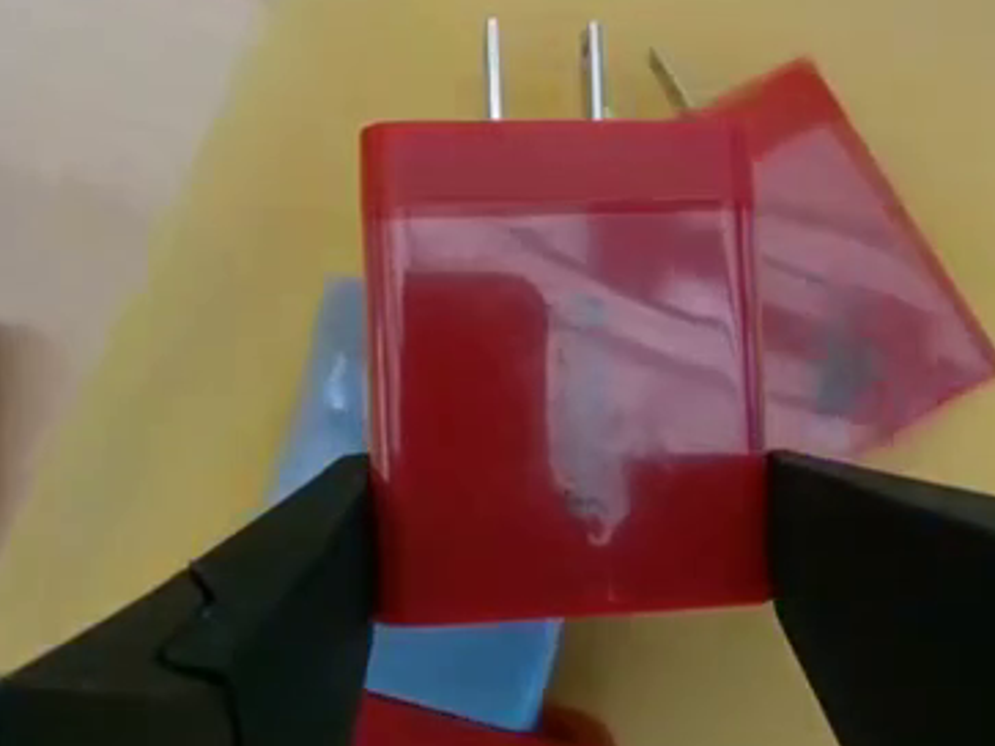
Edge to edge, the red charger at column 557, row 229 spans 4.2 cm.
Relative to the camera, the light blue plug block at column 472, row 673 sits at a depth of 11.8 cm.
